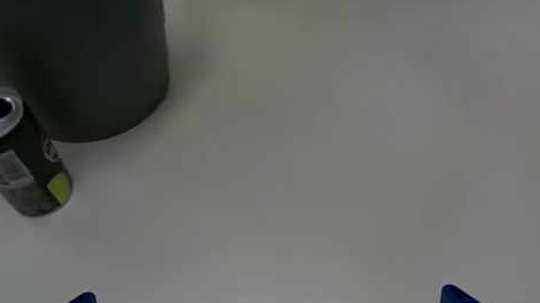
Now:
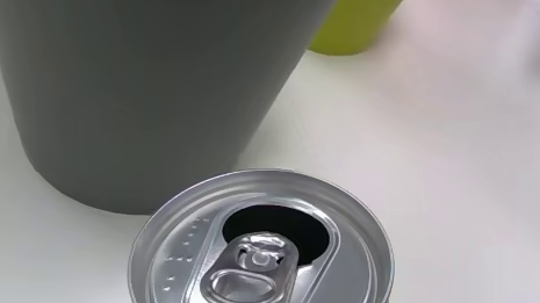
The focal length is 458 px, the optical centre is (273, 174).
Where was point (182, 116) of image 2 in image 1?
[67, 57]
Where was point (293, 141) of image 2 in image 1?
[218, 62]
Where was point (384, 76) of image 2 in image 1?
out of view
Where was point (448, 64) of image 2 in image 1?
out of view
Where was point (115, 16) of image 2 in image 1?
out of view
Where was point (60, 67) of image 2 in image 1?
out of view
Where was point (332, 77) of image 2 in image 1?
[258, 1]
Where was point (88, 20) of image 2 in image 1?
out of view
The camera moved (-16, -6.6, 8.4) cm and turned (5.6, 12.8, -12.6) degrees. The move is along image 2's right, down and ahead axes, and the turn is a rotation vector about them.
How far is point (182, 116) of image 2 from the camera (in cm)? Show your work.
Match in image 1: (67, 57)
Lens distortion: small
With the camera's turn undone = (67, 57) rotated by (-5.6, -12.8, 12.6) degrees = (-33, 33)
Shift in x = -33 − 182 = -215 px
Pixels from centre = -33 − 273 = -306 px
Depth = (focal length × move right − pixels from centre × move ahead) ÷ shift = (458 × (-16) − (-306) × 8.4) ÷ (-215) = (-7328 − (-2570.4)) ÷ (-215) = -4757.6 ÷ (-215) = 22.1 cm
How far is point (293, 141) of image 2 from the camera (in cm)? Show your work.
Match in image 1: (218, 62)
Lens distortion: small
With the camera's turn undone = (218, 62) rotated by (-5.6, -12.8, 12.6) degrees = (135, 83)
Shift in x = 135 − 293 = -158 px
Pixels from centre = 135 − 273 = -138 px
Depth = (focal length × move right − pixels from centre × move ahead) ÷ shift = (458 × (-16) − (-138) × 8.4) ÷ (-158) = (-7328 − (-1159.2)) ÷ (-158) = -6168.8 ÷ (-158) = 39.0 cm
